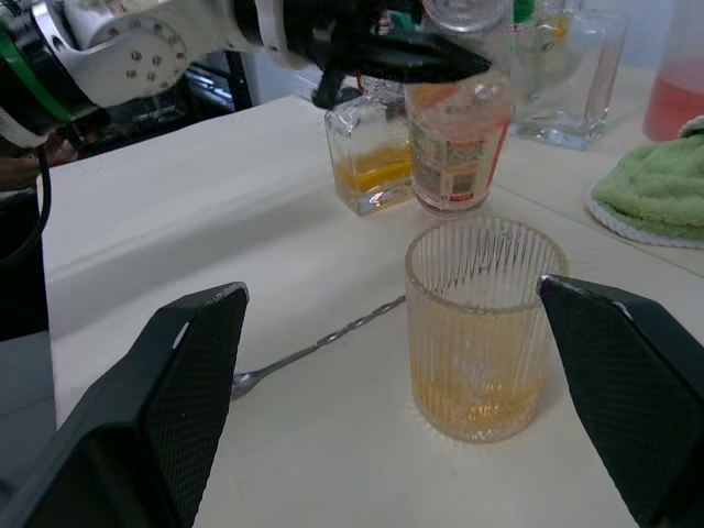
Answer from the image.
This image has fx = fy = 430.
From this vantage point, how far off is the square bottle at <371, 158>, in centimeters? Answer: 38.2 cm
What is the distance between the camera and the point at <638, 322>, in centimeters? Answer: 6.9 cm
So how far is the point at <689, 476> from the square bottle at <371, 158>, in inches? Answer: 13.6 in
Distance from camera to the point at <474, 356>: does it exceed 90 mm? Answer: yes
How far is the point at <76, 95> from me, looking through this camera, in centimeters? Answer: 24.7 cm
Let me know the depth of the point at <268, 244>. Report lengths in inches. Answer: 14.8 in
